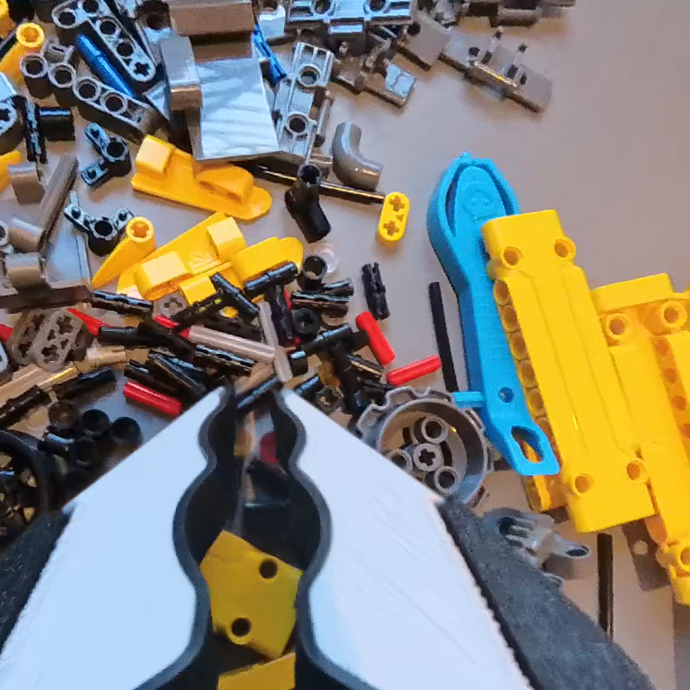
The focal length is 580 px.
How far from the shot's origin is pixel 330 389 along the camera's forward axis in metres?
0.161

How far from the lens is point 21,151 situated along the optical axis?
0.164 m

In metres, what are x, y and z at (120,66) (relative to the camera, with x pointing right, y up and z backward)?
(-0.065, 0.076, -0.173)

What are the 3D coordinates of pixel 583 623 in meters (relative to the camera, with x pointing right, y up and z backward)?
(0.031, -0.038, -0.076)

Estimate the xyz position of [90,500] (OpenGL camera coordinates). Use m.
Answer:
(-0.043, -0.026, -0.088)

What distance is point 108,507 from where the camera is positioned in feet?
0.286

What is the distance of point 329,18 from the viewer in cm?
19.2

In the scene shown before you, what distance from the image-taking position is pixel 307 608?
0.238ft

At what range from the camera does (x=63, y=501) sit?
12.9cm

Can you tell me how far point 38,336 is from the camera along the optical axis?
13.3cm

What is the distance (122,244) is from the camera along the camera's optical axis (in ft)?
0.511

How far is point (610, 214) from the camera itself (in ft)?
0.692
